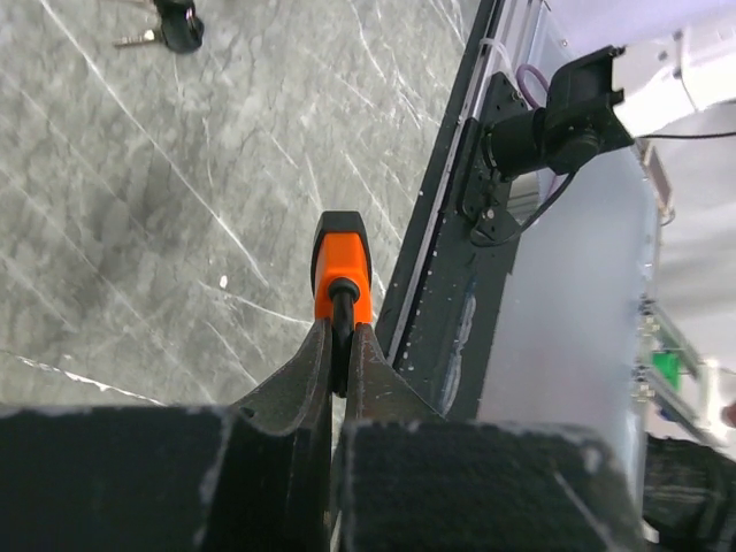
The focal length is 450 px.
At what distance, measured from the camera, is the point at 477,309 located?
0.466 m

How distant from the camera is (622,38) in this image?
0.636 m

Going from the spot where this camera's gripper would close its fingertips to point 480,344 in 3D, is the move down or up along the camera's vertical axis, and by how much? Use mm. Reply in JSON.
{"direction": "down", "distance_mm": 50}

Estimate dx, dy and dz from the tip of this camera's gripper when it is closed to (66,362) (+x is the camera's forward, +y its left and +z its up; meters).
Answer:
(0.088, 0.154, -0.027)

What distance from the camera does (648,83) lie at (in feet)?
1.171

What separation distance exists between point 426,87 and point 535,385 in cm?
35.5

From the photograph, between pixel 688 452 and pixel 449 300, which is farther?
pixel 688 452

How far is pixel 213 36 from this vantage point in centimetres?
30.8

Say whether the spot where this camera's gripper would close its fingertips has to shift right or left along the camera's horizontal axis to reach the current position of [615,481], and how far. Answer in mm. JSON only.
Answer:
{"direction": "right", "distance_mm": 23}

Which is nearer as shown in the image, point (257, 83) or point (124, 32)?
point (124, 32)

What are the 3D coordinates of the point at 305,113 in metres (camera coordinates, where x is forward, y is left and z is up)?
(0.352, 0.048, 0.130)

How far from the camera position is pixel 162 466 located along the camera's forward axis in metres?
0.031

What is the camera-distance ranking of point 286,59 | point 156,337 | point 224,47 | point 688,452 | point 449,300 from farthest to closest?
point 688,452
point 449,300
point 286,59
point 224,47
point 156,337

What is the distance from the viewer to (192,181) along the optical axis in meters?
0.290

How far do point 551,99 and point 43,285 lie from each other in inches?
16.80

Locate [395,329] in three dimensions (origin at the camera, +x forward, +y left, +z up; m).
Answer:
(0.399, -0.025, -0.045)

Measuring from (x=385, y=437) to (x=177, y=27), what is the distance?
0.320 meters

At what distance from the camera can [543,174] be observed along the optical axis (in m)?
0.585

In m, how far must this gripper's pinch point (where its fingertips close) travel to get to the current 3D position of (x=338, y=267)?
0.022

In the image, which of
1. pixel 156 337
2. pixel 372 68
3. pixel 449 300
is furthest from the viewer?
pixel 449 300

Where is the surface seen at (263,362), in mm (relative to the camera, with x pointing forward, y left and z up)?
(312, 71, -58)

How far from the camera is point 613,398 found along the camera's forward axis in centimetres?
66.9

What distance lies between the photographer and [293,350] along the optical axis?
328 mm

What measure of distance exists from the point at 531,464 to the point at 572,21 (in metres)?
0.770

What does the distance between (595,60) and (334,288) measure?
0.380m

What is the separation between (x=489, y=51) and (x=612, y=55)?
179 millimetres
